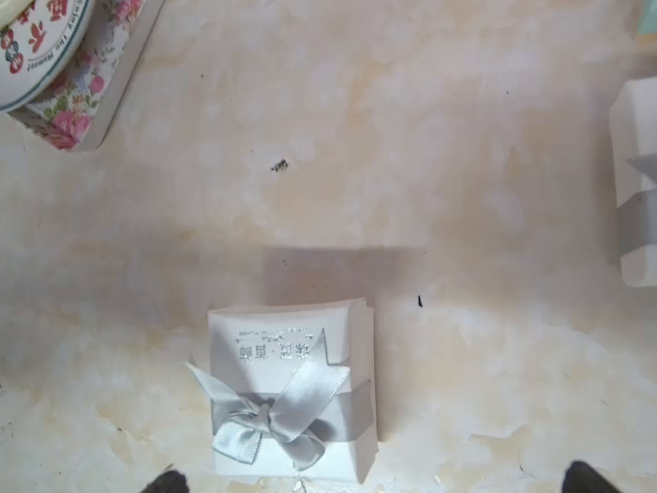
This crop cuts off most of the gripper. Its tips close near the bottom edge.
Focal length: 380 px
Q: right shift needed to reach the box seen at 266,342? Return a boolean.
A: False
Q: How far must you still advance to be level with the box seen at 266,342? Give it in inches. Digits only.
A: 3.3
